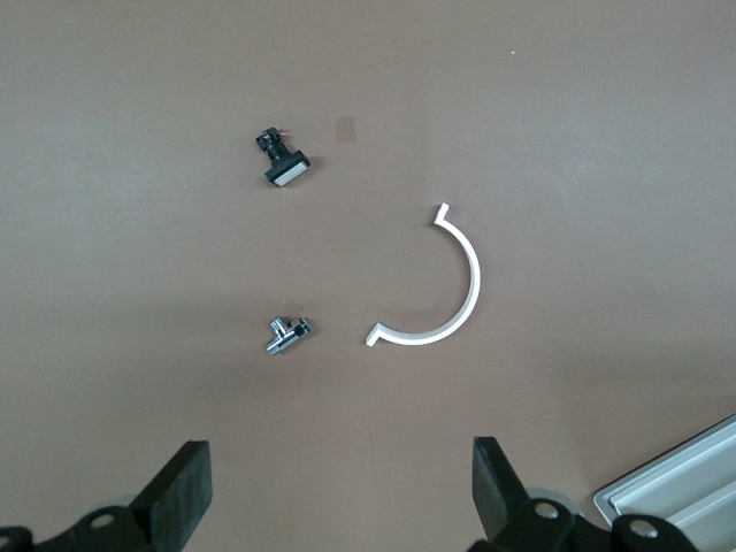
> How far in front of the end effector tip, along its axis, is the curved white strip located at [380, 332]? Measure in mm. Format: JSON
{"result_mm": 377}
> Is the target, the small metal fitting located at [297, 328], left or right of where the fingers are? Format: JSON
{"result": "left"}
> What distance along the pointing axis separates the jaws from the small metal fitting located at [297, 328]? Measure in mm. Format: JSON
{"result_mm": 384}
